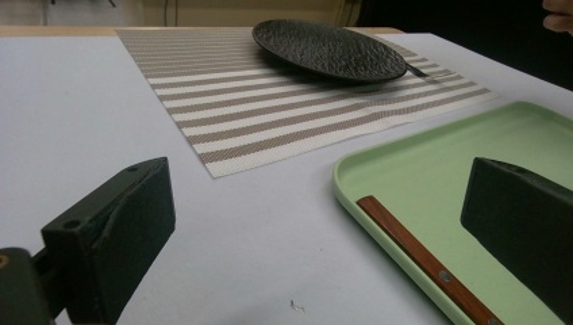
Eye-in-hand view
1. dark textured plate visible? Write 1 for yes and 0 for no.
1
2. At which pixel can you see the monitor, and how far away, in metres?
Not in view
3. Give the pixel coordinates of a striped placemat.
(270, 102)
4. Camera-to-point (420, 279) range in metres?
0.149
